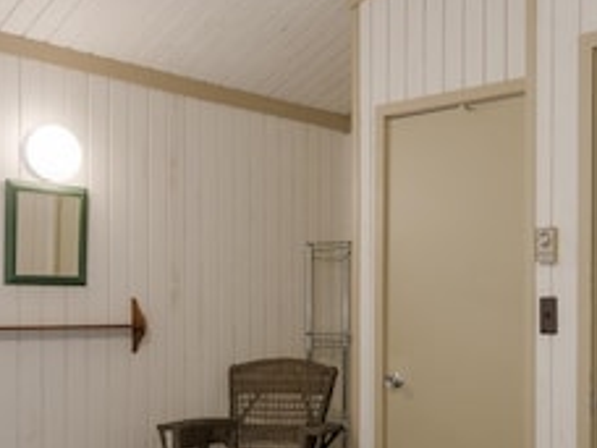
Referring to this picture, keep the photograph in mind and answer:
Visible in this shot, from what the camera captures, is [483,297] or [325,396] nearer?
[483,297]

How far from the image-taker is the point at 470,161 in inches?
126

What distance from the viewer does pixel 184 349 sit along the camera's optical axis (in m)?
4.11

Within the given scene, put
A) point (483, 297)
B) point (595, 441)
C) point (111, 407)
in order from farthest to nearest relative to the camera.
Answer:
point (111, 407), point (483, 297), point (595, 441)

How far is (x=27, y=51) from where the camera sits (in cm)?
368

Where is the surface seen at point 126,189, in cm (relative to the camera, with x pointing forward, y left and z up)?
(395, 77, 14)

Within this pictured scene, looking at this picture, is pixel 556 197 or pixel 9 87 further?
pixel 9 87

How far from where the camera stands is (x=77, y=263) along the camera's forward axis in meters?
3.73

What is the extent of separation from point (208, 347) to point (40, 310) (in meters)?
0.87

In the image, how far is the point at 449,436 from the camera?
127 inches

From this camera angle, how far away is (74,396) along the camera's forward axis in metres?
3.72

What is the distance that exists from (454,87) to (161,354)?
1.89 m

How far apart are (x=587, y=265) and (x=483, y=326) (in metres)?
0.68

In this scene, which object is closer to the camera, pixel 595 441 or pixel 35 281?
pixel 595 441

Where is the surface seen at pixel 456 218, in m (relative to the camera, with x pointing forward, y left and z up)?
(3.24, -0.64, 0.02)

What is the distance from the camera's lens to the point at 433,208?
3329 mm

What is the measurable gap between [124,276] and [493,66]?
6.34ft

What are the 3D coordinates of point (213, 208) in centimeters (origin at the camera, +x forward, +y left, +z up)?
(427, 41, 7)

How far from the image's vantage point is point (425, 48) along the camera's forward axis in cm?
339

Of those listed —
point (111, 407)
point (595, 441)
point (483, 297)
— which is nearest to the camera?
point (595, 441)

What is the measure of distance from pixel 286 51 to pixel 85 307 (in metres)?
1.57

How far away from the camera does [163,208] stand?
407cm

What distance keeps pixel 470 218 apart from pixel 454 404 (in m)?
0.75
